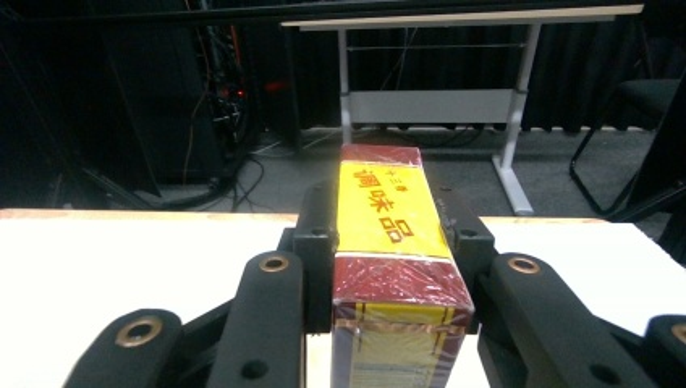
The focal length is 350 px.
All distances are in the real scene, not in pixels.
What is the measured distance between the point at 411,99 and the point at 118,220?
1426mm

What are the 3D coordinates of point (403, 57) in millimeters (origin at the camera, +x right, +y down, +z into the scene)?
(305, -677, 1744)

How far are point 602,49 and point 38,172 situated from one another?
2.550 meters

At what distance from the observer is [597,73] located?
73.36 inches

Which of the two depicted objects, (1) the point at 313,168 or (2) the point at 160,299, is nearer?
(2) the point at 160,299

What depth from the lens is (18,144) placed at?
3.771 ft

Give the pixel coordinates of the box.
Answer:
(392, 243)

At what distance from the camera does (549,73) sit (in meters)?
1.910

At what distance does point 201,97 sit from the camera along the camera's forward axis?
4.627 ft

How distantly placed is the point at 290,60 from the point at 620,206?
55.12 inches

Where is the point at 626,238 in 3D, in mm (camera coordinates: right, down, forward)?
(276, 44, 338)

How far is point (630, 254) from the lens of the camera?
31.9 centimetres

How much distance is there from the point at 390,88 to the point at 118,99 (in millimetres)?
1241

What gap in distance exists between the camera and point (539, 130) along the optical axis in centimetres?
215.7

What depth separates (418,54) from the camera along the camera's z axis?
175.8cm

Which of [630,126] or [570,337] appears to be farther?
[630,126]

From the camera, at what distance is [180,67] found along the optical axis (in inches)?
52.85

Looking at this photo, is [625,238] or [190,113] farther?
[190,113]
